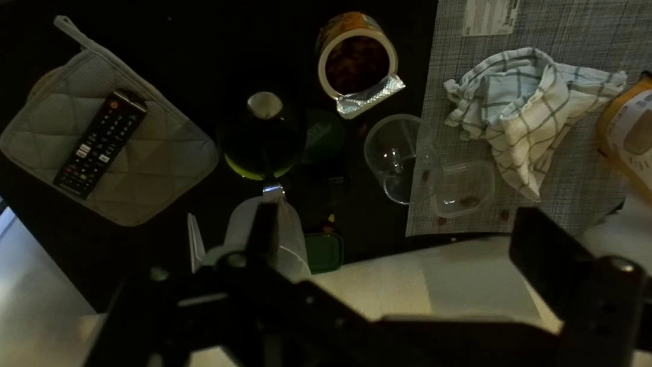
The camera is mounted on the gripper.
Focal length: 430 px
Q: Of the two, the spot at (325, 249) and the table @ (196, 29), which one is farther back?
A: the spot at (325, 249)
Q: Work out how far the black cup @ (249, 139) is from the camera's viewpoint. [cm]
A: 44.8 centimeters
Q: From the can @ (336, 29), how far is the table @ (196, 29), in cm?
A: 15.7 centimeters
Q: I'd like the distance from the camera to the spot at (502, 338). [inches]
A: 3.7 inches
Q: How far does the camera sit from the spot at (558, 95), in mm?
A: 496 millimeters
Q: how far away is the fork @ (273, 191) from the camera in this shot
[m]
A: 0.470 meters
